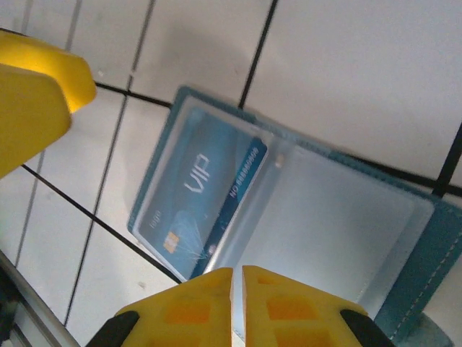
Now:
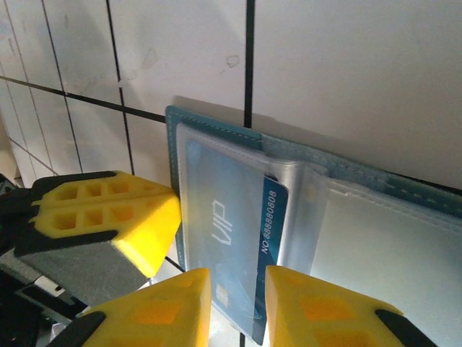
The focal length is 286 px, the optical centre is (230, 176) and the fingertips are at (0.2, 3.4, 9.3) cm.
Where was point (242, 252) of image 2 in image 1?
[209, 199]
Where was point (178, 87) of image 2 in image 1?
[188, 80]
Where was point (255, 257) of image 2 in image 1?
[222, 201]
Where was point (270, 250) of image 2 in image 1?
[237, 194]
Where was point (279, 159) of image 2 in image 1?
[266, 129]
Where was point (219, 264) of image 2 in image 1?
[181, 212]
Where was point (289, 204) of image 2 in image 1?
[264, 160]
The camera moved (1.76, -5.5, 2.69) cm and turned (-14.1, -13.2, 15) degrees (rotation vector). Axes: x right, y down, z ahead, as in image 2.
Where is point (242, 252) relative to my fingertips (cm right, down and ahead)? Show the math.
Same point in image 1: (209, 199)
Lens distortion: small
Without the rotation = (209, 199) rotated by (14.1, 13.2, -15) degrees = (272, 124)
Disparity in y = 124 - 252 = -128 px
Pixels from centre = 124 - 176 = -52 px
Depth = (focal length · move down - pixels from centre · move ahead) / disparity = (286 · (-5.5) - (-52) · 2.69) / (-128) = (-1573 - (-139.88)) / (-128) = -1433.12 / (-128) = 11.2 cm
Right of the camera = (x - centre x) · depth / focal length = (242 - 230) · 11.2 / 286 = 0.5 cm
Down from the camera = (y - centre y) · depth / focal length = (252 - 176) · 11.2 / 286 = 3.0 cm
From the fingertips = (right, down, depth) - fingertips = (0.5, 3.0, 11.2) - (0.2, 3.4, 9.3) = (0.3, -0.4, 1.9) cm
Between the fingers? no
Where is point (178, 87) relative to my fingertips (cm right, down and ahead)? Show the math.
Same point in image 1: (188, 80)
Lens distortion: small
Without the rotation = (188, 80) rotated by (14.1, 13.2, -15) degrees = (217, 4)
Disparity in y = 4 - 87 = -83 px
Pixels from centre = 4 - 176 = -172 px
Depth = (focal length · move down - pixels from centre · move ahead) / disparity = (286 · (-5.5) - (-172) · 2.69) / (-83) = (-1573 - (-462.68)) / (-83) = -1110.32 / (-83) = 13.4 cm
Right of the camera = (x - centre x) · depth / focal length = (178 - 230) · 13.4 / 286 = -2.4 cm
Down from the camera = (y - centre y) · depth / focal length = (87 - 176) · 13.4 / 286 = -4.2 cm
From the fingertips = (right, down, depth) - fingertips = (-2.4, -4.2, 13.4) - (0.2, 3.4, 9.3) = (-2.6, -7.6, 4.1) cm
Between the fingers? no
